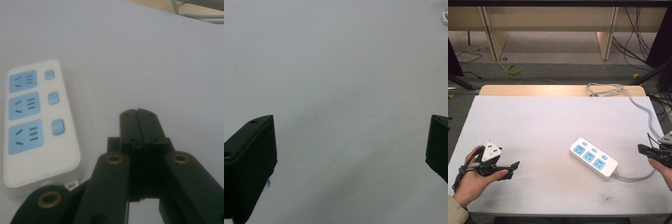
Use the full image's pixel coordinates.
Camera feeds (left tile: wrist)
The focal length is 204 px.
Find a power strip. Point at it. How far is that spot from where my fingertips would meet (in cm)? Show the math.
Where the fingertips would meet: pixel (134, 123), depth ≈ 11.2 cm
Power strip: pixel (39, 126), depth ≈ 21.0 cm
Forward = object depth − fingertip depth = 21.0 − 11.2 = 9.8 cm
Right of the fingertips ≈ -9.0 cm
Down from the fingertips ≈ 0.9 cm
Distance = √(forward² + right² + down²) = √(9.8² + (-9.0)² + 0.9²) = 13.3 cm
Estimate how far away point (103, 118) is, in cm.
25.0
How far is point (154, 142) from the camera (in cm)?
8.3
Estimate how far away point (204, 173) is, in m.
0.065
